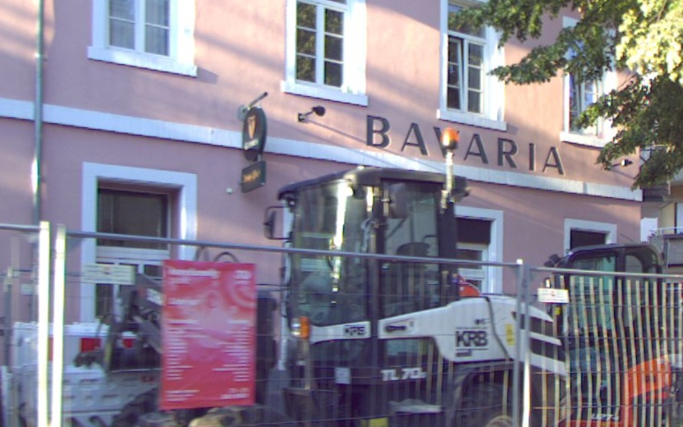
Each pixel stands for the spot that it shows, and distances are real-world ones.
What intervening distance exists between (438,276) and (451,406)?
102cm

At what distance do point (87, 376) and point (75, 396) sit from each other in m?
0.18

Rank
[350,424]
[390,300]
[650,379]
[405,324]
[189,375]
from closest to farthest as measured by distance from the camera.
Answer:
[189,375] → [390,300] → [405,324] → [350,424] → [650,379]

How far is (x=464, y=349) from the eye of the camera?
635 centimetres

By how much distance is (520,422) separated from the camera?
245 inches

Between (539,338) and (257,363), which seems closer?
(257,363)

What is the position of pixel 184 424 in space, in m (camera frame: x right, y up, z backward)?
(-0.95, -1.23, -4.81)

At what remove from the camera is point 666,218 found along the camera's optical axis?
103 ft

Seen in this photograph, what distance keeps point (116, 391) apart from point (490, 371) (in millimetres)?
3230

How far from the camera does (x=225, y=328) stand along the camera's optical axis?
15.8ft

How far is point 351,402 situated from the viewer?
22.1ft

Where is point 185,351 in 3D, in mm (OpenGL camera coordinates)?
(-904, -772, -4671)

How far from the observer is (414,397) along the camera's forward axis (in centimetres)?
613

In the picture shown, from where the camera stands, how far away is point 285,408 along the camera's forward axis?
559 centimetres

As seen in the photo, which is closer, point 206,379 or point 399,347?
point 206,379

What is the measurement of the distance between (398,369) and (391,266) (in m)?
0.92

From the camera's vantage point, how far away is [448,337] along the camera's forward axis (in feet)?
20.7

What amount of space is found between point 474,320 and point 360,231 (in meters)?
1.25

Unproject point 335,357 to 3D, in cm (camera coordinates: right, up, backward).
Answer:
(-4, -102, -587)

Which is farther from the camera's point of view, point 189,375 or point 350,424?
point 350,424

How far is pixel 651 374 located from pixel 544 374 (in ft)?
7.15

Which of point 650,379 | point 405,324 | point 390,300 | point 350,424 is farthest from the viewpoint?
point 650,379

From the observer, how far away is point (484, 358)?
6366 millimetres
